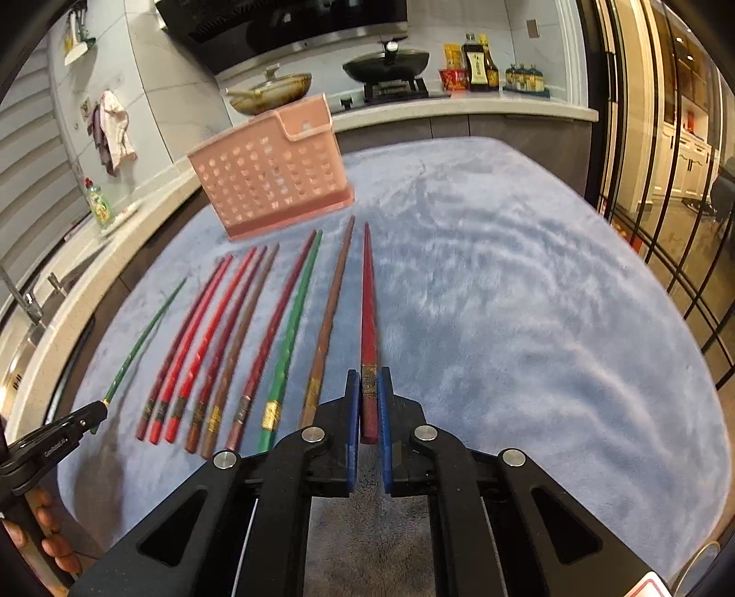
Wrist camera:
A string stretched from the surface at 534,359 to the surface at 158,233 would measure 27.4 inches.
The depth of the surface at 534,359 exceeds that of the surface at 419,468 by 3.3 inches.
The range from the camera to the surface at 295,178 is 12.1 inches.
